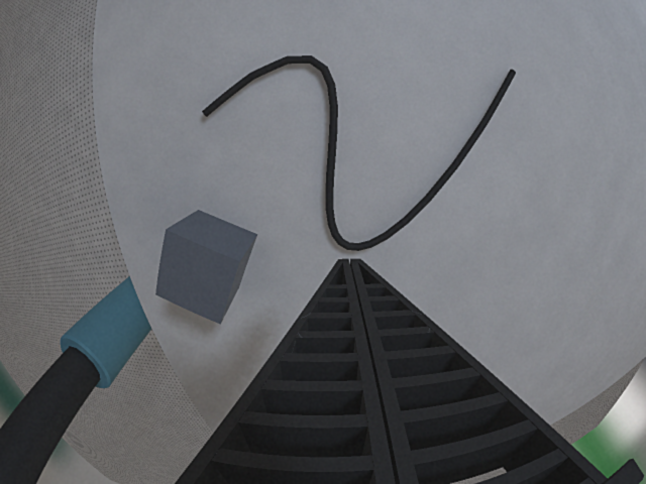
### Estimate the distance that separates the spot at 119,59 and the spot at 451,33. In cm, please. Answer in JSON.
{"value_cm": 25.5}

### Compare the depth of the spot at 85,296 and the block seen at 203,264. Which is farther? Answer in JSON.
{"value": "spot at 85,296"}

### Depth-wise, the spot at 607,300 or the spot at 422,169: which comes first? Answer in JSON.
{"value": "spot at 422,169"}

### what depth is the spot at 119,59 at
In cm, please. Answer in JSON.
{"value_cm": 13.9}

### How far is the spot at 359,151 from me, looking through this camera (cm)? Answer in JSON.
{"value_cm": 17.3}

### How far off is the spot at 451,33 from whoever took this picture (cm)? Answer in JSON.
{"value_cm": 14.1}

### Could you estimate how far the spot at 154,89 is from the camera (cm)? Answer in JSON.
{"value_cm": 15.1}

